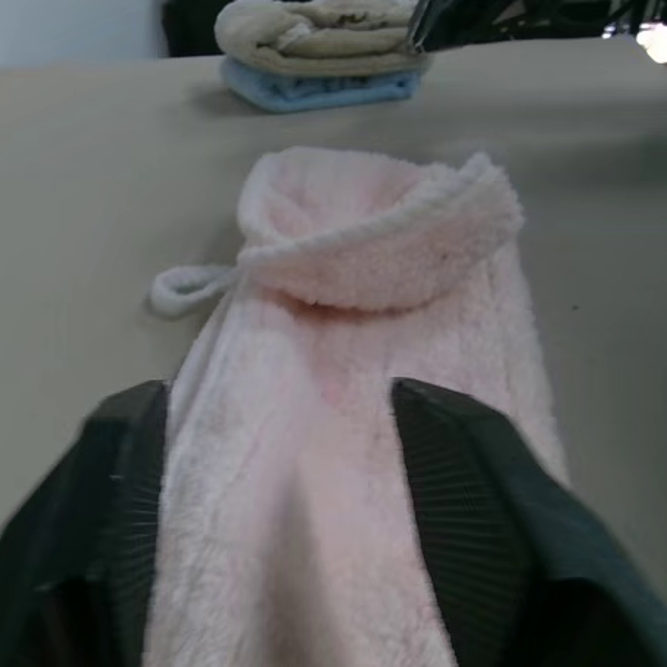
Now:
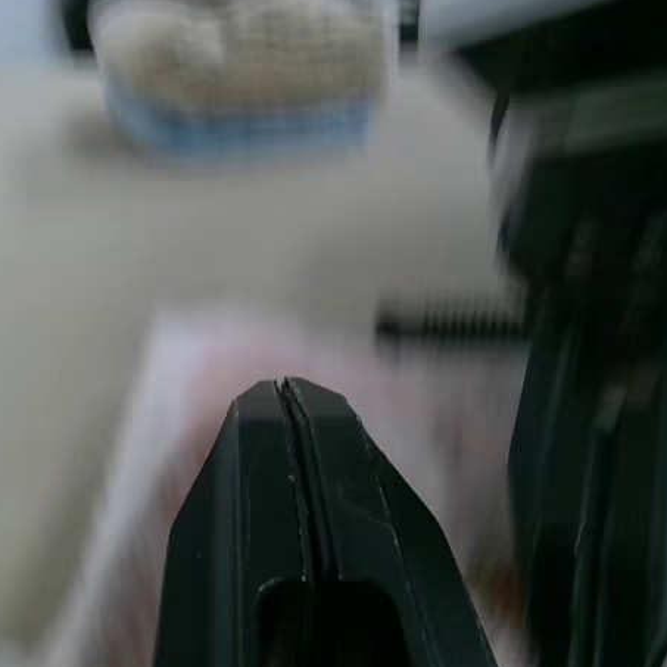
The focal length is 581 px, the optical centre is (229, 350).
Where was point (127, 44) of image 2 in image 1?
[245, 28]
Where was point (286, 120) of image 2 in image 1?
[354, 80]
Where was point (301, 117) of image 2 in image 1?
[365, 78]
